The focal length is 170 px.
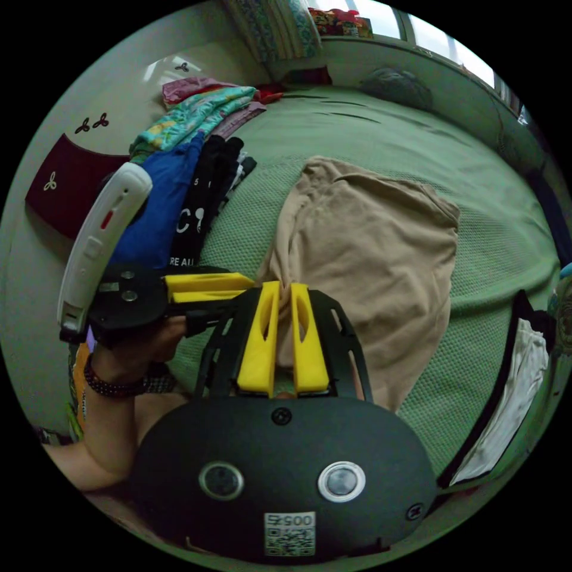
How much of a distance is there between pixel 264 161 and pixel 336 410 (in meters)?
0.47

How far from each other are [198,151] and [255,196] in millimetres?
141

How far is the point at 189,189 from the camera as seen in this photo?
0.22 meters

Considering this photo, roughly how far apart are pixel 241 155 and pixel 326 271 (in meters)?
0.34

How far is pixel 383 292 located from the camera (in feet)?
0.64

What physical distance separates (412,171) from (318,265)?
0.33 m

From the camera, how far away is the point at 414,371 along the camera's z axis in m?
0.16

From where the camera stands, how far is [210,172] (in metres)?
0.23

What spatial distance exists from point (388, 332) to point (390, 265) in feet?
0.29

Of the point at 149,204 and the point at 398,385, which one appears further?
the point at 149,204

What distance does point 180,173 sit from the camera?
0.21 meters

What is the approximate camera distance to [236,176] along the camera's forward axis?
29.8 cm

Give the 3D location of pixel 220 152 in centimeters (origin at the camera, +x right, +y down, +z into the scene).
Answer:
(-12.3, -25.1, 23.0)

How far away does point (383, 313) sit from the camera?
0.626ft

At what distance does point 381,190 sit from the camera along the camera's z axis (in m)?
0.22

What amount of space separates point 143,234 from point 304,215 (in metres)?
0.28

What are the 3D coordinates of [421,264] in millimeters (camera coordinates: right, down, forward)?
(194, -37, 194)

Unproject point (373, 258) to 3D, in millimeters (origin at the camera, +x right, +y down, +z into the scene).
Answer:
(115, -43, 204)

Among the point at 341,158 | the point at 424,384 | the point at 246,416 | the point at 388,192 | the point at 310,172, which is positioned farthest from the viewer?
the point at 341,158

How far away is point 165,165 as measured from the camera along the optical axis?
9.03 inches

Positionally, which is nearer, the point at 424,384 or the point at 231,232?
the point at 424,384

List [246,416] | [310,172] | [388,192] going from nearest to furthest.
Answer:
[246,416], [388,192], [310,172]

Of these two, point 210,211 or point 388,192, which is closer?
point 388,192
